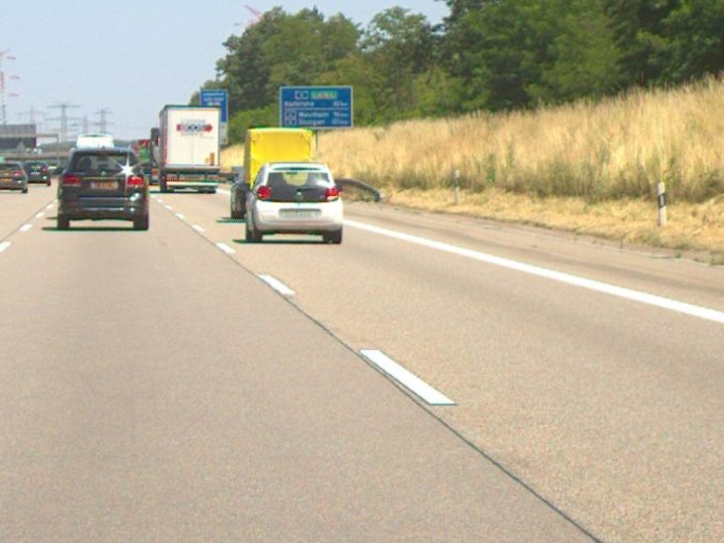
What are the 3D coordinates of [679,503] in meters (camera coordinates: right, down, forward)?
(1.39, 1.01, 15.97)

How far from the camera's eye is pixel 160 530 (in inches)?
570

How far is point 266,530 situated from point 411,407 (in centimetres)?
730

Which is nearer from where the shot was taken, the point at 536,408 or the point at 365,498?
the point at 365,498

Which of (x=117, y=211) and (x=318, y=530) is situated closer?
(x=318, y=530)

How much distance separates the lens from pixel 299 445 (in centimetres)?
1896

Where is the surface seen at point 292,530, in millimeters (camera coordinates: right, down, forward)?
(-280, 1038, 14609)

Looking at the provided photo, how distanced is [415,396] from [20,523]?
7.98 metres

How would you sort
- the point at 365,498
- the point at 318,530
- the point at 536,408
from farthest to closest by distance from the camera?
1. the point at 536,408
2. the point at 365,498
3. the point at 318,530

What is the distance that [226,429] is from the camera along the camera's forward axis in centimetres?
1991

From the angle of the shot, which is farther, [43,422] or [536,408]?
[536,408]

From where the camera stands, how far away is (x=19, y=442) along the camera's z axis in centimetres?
1885

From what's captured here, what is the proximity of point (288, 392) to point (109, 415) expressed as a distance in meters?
2.17

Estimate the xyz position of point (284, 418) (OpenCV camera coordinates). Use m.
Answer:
(-0.44, 0.83, 20.66)

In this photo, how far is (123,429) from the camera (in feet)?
65.0

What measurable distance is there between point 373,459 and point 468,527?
135 inches

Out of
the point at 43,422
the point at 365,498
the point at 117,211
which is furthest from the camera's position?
the point at 117,211

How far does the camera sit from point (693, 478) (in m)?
17.3

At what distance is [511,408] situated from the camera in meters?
21.8

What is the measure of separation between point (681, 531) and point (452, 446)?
4241 millimetres

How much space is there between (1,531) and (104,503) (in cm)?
129

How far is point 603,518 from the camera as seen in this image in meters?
15.2

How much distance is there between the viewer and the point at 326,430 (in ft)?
65.1
